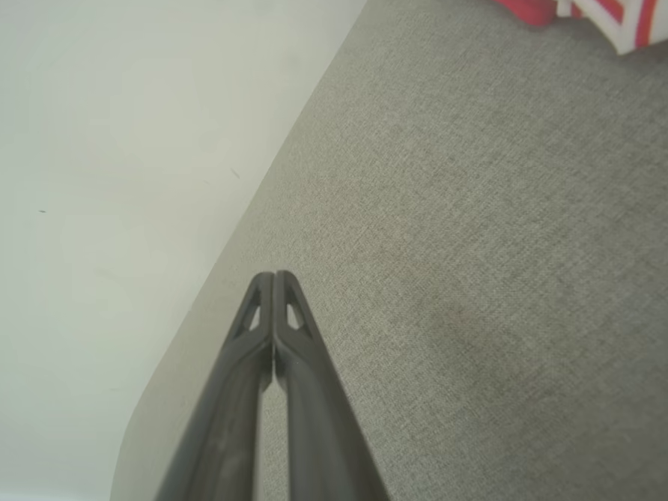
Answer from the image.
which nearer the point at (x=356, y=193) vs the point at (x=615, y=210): The point at (x=615, y=210).
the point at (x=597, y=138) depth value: 15 cm.
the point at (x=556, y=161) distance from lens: 15 cm.
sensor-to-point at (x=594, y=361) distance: 12 cm.
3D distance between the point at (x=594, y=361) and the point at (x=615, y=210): 5 cm.
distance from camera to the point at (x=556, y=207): 15 cm.
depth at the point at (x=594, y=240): 13 cm.
